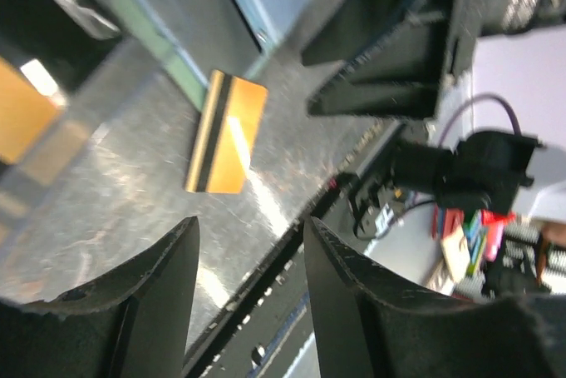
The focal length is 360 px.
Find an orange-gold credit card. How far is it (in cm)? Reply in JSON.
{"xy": [233, 105], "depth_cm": 25.9}
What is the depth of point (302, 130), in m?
0.33
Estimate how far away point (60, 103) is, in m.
0.18
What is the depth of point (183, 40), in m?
0.22
